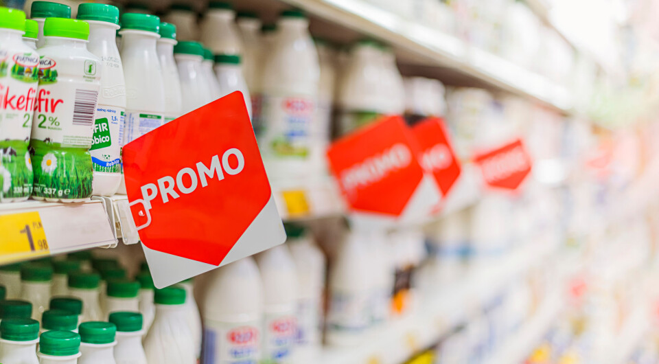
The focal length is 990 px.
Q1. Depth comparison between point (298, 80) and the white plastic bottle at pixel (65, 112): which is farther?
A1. Point (298, 80).

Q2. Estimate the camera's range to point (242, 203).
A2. 0.925 metres.

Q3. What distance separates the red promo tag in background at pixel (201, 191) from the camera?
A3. 0.913 metres.

